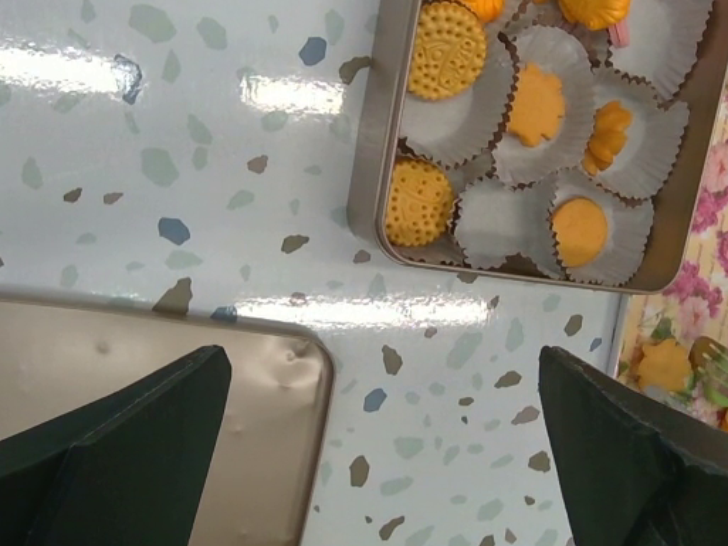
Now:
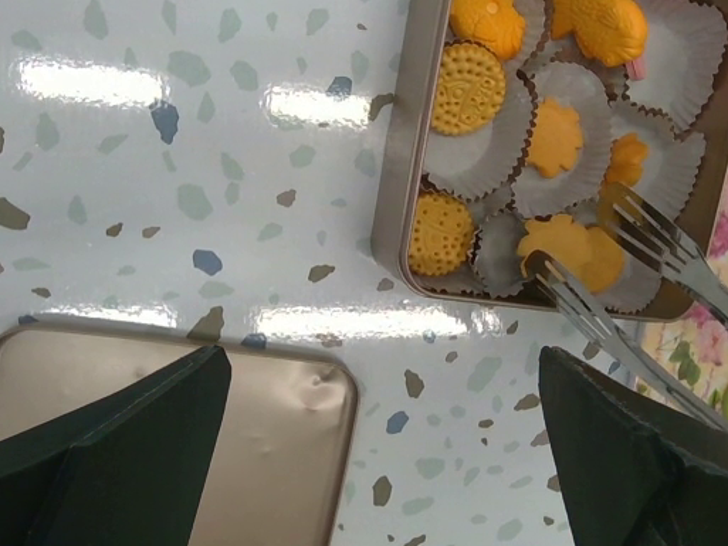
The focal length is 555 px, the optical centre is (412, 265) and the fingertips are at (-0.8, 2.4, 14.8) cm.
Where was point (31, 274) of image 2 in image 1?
out of view
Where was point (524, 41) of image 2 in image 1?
[505, 3]
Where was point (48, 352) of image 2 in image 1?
[2, 325]
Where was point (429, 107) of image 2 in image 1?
[406, 69]
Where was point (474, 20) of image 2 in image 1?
out of view
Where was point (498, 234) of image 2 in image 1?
[479, 203]
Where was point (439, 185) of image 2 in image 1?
[417, 150]
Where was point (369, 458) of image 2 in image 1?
[345, 437]
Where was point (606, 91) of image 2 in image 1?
[589, 57]
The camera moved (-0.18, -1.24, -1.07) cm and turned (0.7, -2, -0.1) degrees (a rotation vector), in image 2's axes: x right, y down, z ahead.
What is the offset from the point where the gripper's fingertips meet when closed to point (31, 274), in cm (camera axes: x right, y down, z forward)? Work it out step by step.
Match in image 1: out of view, so can't triangulate
Depth by eye ≈ 26.4 cm
Right of the camera ≈ -18.3 cm
Down from the camera ≈ 0.4 cm
Offset = (right, down, depth) − fingertips = (-18.3, 0.4, 26.4) − (-0.8, 2.4, 14.8) = (-17.5, -2.0, 11.6) cm
Between the fingers? no
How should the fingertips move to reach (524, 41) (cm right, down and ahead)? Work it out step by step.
Match in image 1: (505, 3)
Lens distortion: small
Without the rotation = (505, 3) rotated by (-0.7, 2, 0.1) degrees = (525, 10)
Parallax in y = 10 − 41 = -31 px
Pixels from centre = 10 − 265 = -255 px
Depth = (focal length × move down − pixels from centre × move ahead) / parallax = (555 × (-1.24) − (-255) × (-1.07)) / (-31) = (-688.2 − 272.85) / (-31) = -961.05 / (-31) = 31.0 cm
Right of the camera = (x − centre x) × depth / focal length = (524 − 412) × 31.0 / 555 = 6.3 cm
Down from the camera = (y − centre y) × depth / focal length = (41 − 265) × 31.0 / 555 = -12.5 cm
Offset = (right, down, depth) − fingertips = (6.3, -12.5, 31.0) − (-0.8, 2.4, 14.8) = (7.1, -14.9, 16.2) cm
Between the fingers? no
